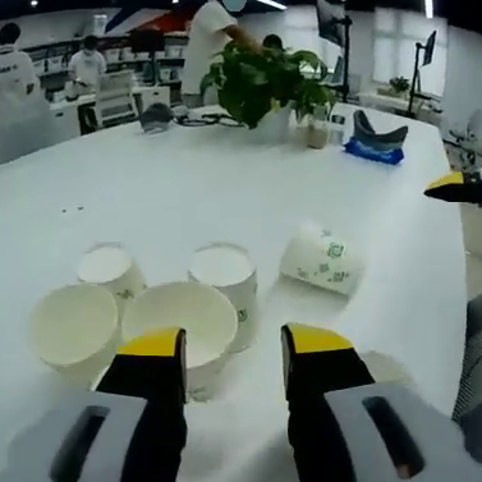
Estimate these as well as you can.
Query: Is the small cup at (x=317, y=258) too wide to be grasped by fingers that can open only to 100 mm?
Result: no
Query: Regarding the picture, is the small cup at (x=317, y=258) down or up from the potted plant at (x=260, y=86)?
Result: down
Query: To get the small cup at (x=317, y=258) to the horizontal middle of the wrist-camera image, which way does it need to be moved sideways?
Result: left
Query: To end up at the potted plant at (x=260, y=86), does the small cup at (x=317, y=258) have to move farther from the camera or closer to it?
Result: farther
